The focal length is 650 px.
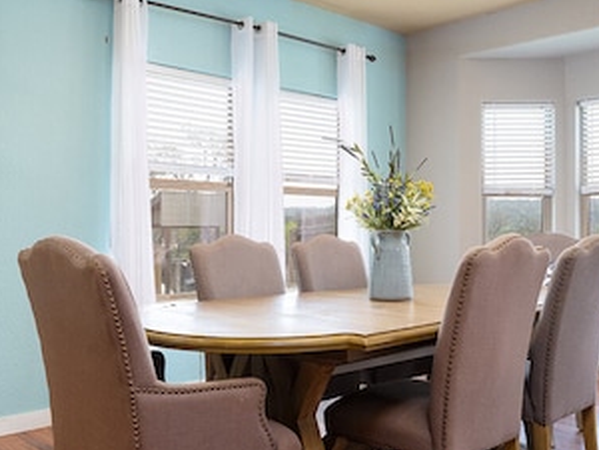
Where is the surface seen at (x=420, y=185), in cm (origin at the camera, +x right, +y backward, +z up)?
(49, -260, 16)

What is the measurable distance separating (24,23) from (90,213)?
3.51ft

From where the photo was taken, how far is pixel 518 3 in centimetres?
481

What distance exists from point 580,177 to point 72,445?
4607mm

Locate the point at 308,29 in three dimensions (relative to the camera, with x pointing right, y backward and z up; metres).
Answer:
(0.08, -4.91, 1.47)

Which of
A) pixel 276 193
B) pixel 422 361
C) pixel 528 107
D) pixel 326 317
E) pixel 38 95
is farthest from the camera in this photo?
pixel 528 107

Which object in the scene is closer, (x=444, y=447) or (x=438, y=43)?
(x=444, y=447)

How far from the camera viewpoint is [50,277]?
167 cm

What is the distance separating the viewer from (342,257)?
345 cm

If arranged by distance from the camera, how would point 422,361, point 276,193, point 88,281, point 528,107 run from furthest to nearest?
point 528,107 → point 276,193 → point 422,361 → point 88,281

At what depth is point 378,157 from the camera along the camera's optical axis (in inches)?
213

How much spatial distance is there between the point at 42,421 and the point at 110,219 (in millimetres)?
1164

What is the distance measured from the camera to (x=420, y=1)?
480cm

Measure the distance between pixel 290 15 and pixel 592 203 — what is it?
2.84 meters

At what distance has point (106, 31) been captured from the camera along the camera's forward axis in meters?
3.88

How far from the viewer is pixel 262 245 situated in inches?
127

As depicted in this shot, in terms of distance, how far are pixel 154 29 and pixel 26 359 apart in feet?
6.78

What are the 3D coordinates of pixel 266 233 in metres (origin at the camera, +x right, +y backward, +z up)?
(-0.21, -4.38, -0.05)

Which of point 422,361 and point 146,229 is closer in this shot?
point 422,361

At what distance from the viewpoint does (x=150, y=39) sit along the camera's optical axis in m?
4.06

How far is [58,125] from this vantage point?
3.70 metres

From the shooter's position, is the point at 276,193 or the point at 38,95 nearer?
the point at 38,95

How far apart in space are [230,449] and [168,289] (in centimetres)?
257
